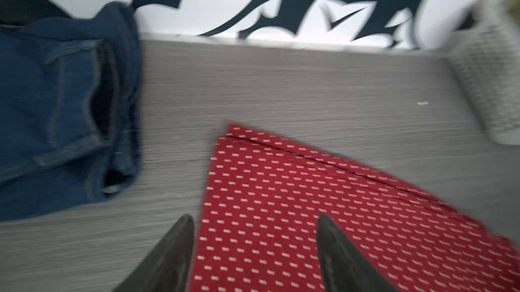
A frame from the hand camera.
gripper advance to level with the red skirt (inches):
5.3
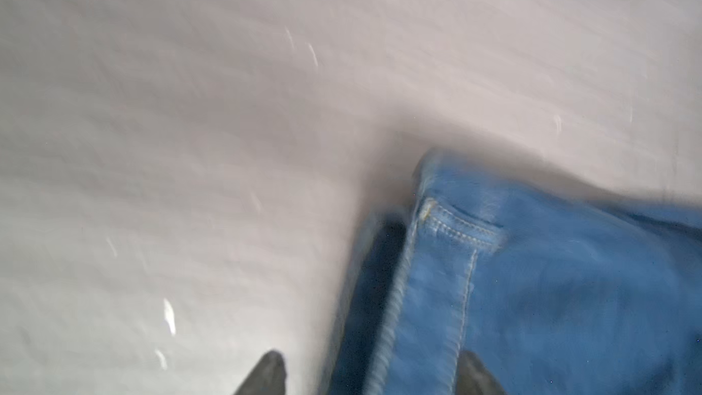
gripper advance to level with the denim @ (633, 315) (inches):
4.4
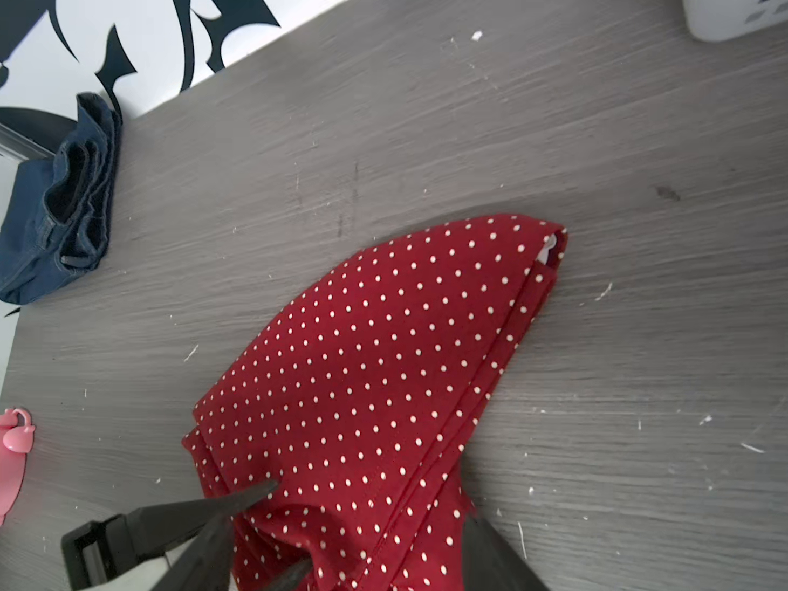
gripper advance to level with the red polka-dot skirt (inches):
4.8
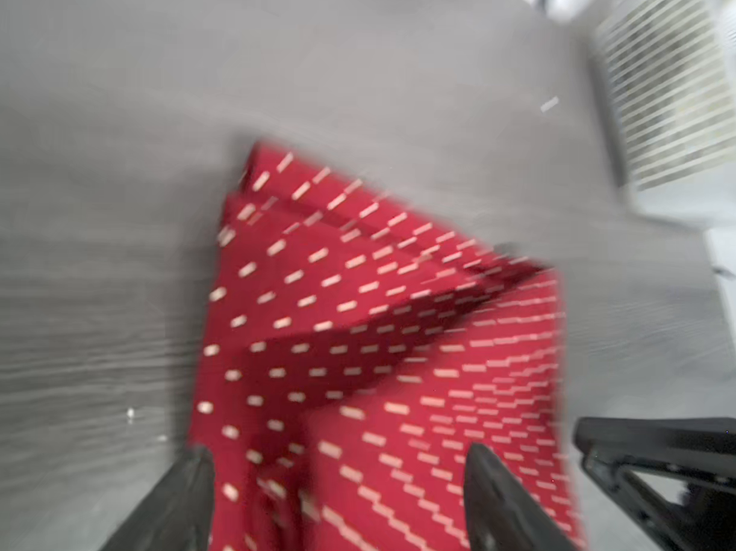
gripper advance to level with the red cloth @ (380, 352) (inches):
3.1
